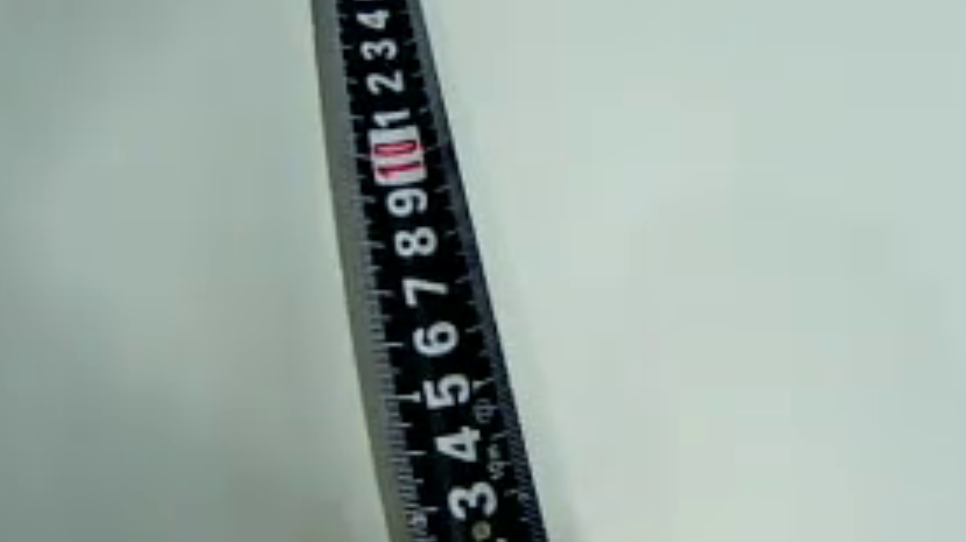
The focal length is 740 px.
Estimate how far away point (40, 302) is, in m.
0.151
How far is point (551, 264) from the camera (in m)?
0.153
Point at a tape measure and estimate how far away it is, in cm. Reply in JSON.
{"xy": [435, 379], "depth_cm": 13.5}
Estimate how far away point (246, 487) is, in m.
0.134
